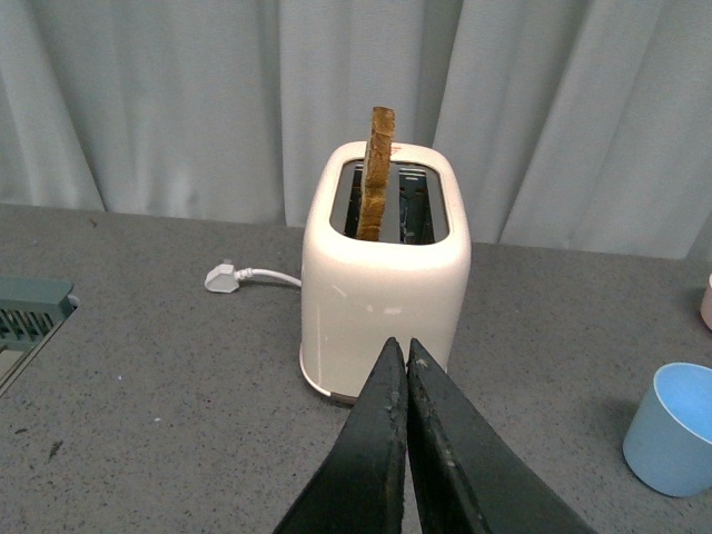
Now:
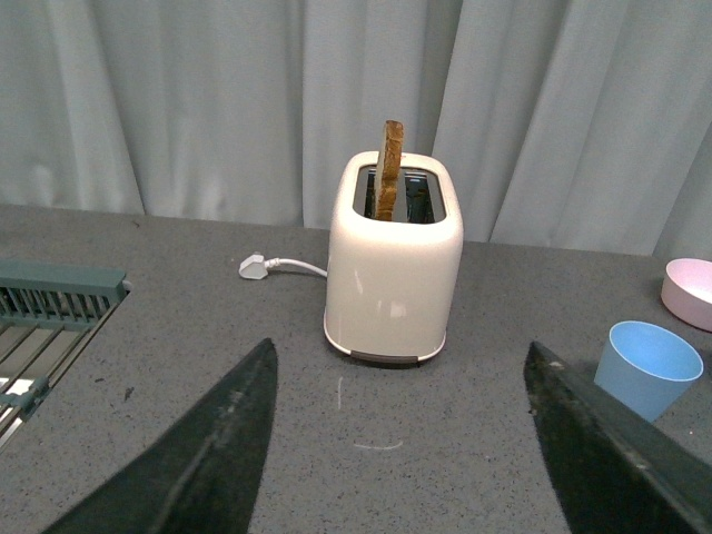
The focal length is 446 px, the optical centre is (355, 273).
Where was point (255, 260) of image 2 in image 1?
[223, 271]
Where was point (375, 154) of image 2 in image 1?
[363, 145]
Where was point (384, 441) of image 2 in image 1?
hidden
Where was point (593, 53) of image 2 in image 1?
[633, 19]
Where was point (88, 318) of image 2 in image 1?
[32, 336]
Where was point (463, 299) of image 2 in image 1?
[468, 317]
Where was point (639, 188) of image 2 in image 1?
[676, 183]
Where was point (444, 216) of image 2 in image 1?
[446, 231]
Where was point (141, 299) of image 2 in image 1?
[87, 319]
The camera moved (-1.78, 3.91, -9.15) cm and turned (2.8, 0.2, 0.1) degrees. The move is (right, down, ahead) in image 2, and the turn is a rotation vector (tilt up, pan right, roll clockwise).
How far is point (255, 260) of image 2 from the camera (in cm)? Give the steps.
Same point in image 1: (223, 271)
Lens distortion: small
Corrected for the turn = (223, 271) rotated by (-2.8, -0.2, -0.1) degrees = (221, 293)
Parallax in x = 221 - 255 = -34 px
Pixels from centre = 221 - 355 = -134 px
Depth = (focal length * move right - pixels from centre * move ahead) / parallax = (446 * (-1.78) - (-134) * (-9.15)) / (-34) = (-793.88 - 1226.1) / (-34) = -2019.98 / (-34) = 59.4 cm
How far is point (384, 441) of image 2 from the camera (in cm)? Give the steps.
Same point in image 1: hidden, so can't triangulate
Depth by eye ~ 40.6 cm
